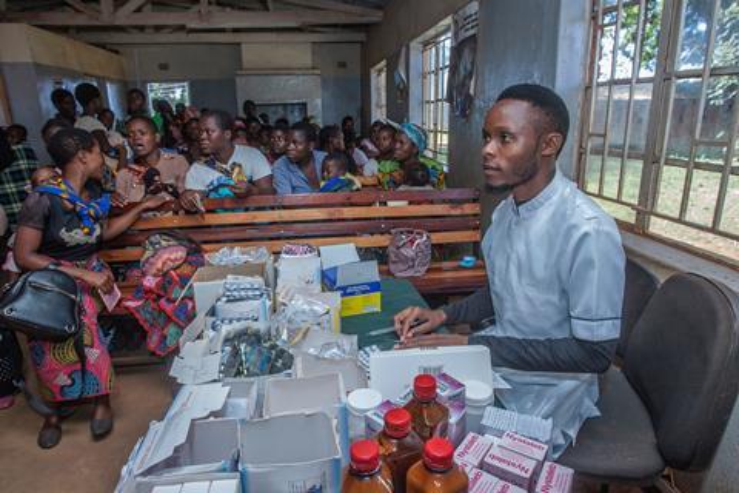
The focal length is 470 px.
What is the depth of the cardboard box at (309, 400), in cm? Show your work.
Opposite edges: (341, 376), (341, 453)
Actual span: about 14.8 cm
Span in pixels = 453 - 376 = 77 px
Depth = focal length * actual span / span in pixels = 470 * 14.8 / 77 = 90.3 cm
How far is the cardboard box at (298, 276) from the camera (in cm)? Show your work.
Opposite edges: (276, 273), (321, 273)
Actual span: about 16.3 cm
Span in pixels = 321 - 276 = 45 px
Depth = focal length * actual span / span in pixels = 470 * 16.3 / 45 = 170.2 cm
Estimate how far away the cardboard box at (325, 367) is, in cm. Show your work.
Opposite edges: (293, 368), (366, 376)
Actual span: about 16.7 cm
Span in pixels = sqrt((366 - 293)^2 + (376 - 368)^2) = 73 px
Depth = focal length * actual span / span in pixels = 470 * 16.7 / 73 = 107.5 cm
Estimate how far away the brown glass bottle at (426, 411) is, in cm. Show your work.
Opposite edges: (418, 374), (444, 437)
Actual span: about 11.6 cm
Span in pixels = sqrt((444 - 418)^2 + (437 - 374)^2) = 68 px
Depth = focal length * actual span / span in pixels = 470 * 11.6 / 68 = 80.2 cm
